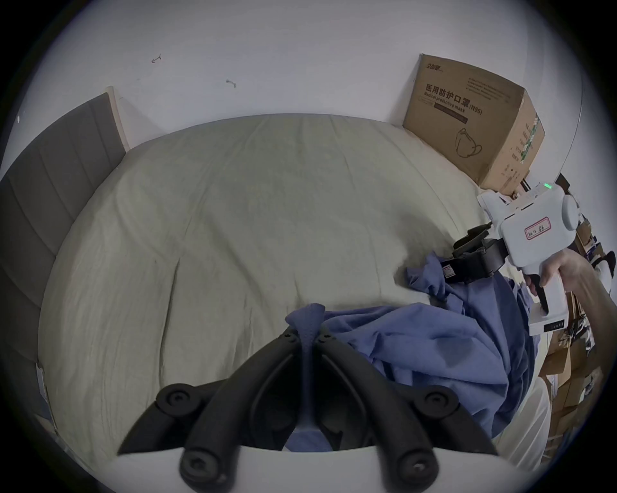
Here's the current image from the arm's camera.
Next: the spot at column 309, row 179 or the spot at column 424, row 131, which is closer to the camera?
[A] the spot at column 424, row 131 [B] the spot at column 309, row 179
[B] the spot at column 309, row 179
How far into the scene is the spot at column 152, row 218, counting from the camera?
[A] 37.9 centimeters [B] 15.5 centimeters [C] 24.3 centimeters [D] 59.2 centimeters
[C] 24.3 centimeters
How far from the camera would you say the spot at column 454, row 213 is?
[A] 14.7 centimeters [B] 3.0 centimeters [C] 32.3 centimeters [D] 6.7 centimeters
[C] 32.3 centimeters
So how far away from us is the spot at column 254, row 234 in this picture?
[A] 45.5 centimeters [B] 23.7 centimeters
[B] 23.7 centimeters
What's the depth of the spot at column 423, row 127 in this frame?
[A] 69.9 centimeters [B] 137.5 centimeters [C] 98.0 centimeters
[A] 69.9 centimeters
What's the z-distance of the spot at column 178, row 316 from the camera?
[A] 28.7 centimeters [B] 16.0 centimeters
[B] 16.0 centimeters
